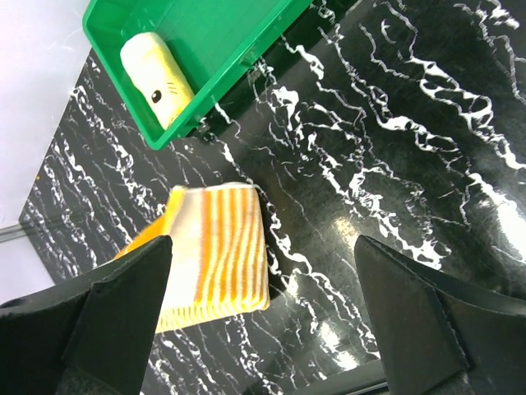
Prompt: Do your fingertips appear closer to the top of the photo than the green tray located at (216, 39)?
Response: No.

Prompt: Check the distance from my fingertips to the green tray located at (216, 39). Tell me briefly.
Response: That's about 39.5 centimeters.

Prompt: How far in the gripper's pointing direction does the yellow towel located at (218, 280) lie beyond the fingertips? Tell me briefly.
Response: Close to 11.1 centimeters.

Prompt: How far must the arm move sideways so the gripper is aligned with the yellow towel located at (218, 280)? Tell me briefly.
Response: Something like 6.1 centimeters to the left.

